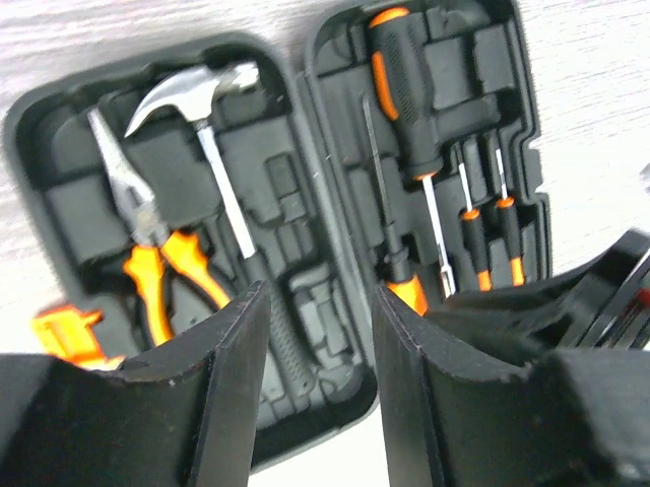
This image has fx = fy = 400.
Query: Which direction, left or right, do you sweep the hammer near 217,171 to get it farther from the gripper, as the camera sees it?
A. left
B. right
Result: A
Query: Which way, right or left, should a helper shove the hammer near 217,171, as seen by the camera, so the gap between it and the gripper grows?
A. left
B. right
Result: A
